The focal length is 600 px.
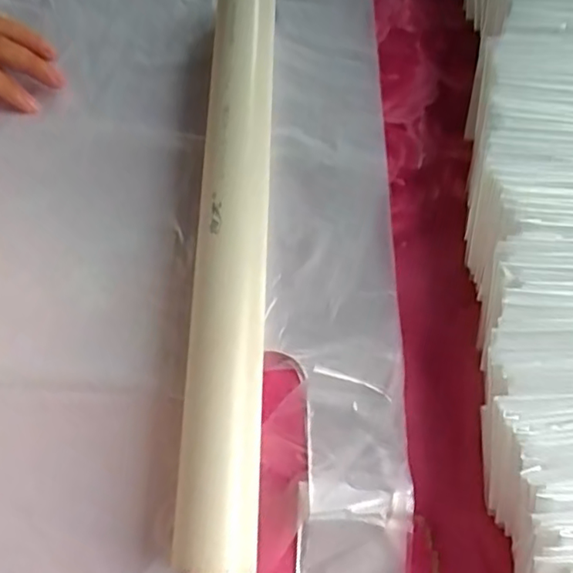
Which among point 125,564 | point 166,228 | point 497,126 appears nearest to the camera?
point 125,564

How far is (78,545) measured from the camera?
0.304 metres

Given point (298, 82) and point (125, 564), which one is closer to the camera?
point (125, 564)

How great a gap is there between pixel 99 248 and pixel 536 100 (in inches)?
10.73

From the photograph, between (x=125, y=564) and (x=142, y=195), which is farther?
(x=142, y=195)

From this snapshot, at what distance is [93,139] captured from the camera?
0.389 metres

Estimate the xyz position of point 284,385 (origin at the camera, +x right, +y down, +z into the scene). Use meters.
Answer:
(-0.001, 0.054, 0.333)

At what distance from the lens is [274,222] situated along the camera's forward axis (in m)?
0.367

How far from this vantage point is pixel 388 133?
390 millimetres

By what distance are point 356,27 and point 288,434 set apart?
0.267m

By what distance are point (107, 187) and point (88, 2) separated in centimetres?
15.0

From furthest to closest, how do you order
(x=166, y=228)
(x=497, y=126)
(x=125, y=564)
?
1. (x=166, y=228)
2. (x=497, y=126)
3. (x=125, y=564)

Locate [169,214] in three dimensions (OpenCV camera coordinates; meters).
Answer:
(-0.072, -0.045, 0.370)

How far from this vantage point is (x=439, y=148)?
383mm

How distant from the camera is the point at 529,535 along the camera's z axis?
0.864ft

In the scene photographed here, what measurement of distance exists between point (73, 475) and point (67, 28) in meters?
0.302

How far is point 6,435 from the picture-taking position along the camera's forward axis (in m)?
0.322

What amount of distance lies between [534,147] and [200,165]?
191 millimetres

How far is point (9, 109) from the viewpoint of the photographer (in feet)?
1.267

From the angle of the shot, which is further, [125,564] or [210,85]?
[210,85]

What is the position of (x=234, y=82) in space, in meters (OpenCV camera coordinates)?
(-0.033, -0.127, 0.372)

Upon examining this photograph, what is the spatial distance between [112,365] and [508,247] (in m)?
0.221

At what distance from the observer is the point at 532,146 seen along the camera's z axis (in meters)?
0.328
